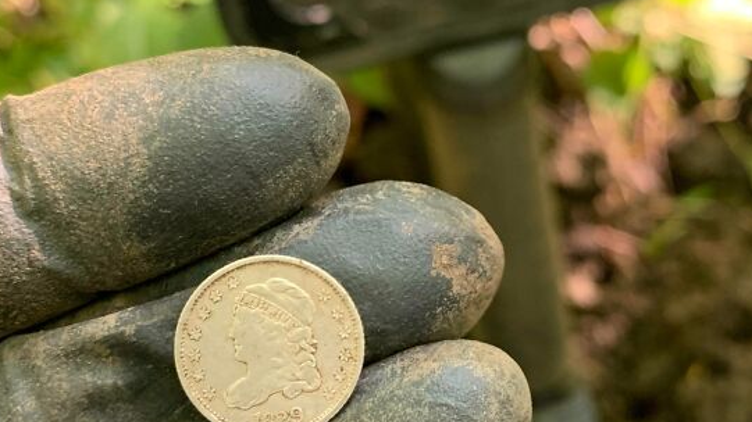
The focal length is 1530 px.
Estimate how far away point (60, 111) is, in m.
0.125
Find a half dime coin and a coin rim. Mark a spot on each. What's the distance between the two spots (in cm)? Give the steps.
Half dime coin: pixel (268, 347), depth ≈ 12.7 cm
Coin rim: pixel (285, 263), depth ≈ 12.6 cm
Gap across the image ≈ 0.7 cm
Depth gap = 12.7 − 12.6 = 0.1 cm
Straight-line distance = √(gap across the image² + depth gap²) = √(0.7² + 0.1²) = 0.7 cm
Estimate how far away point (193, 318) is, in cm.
12.7
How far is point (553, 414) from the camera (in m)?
0.183
